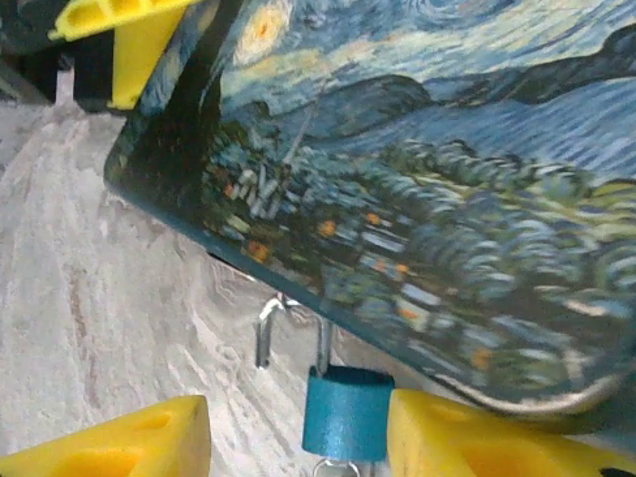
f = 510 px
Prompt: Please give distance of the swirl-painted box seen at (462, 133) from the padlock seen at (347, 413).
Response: 75 mm

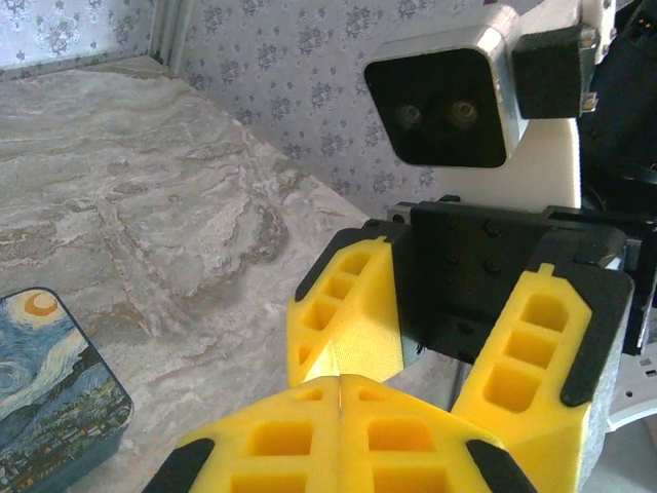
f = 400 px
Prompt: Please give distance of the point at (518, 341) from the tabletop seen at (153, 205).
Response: 483 mm

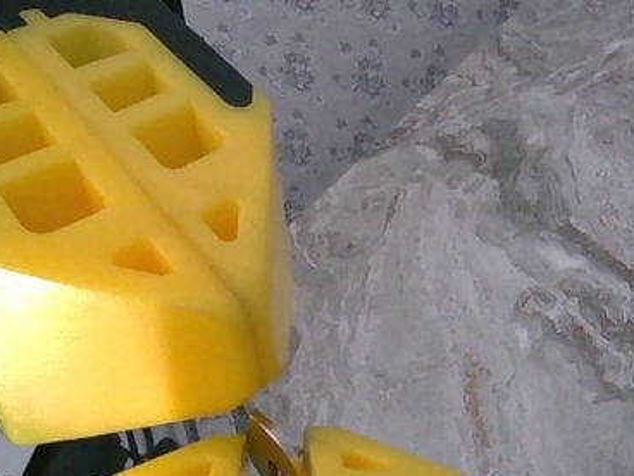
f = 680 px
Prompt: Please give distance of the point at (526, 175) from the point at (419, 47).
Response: 284 mm

